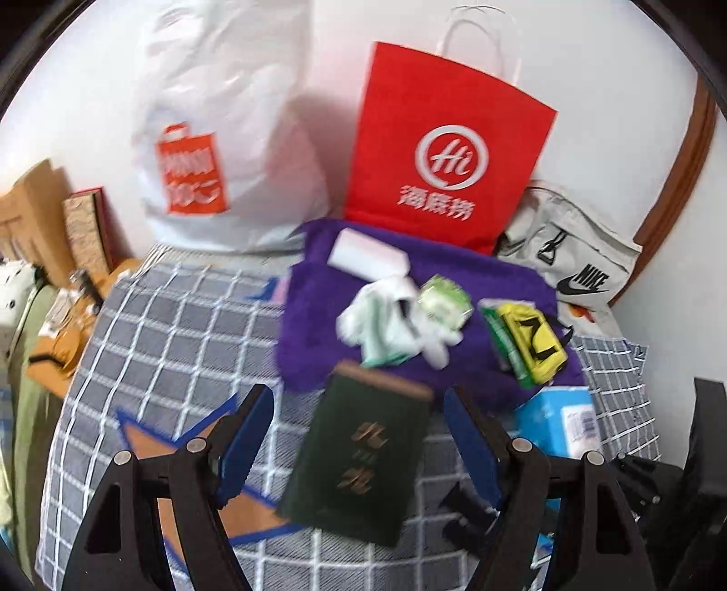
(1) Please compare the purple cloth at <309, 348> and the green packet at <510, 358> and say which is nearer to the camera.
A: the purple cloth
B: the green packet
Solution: A
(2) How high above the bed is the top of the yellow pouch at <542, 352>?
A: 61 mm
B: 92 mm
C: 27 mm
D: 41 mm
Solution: D
